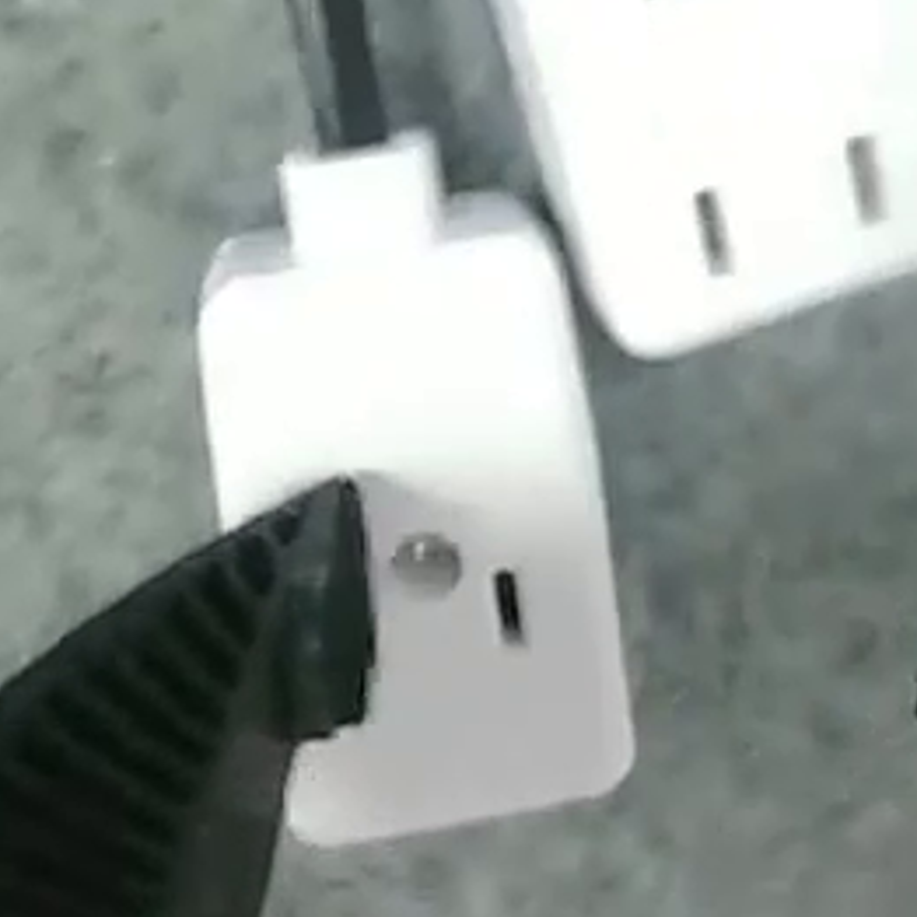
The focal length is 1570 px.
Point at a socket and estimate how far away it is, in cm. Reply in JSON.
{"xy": [421, 523], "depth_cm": 12.3}
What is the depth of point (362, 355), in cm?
12.1
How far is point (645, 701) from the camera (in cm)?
15.3
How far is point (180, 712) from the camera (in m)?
0.103
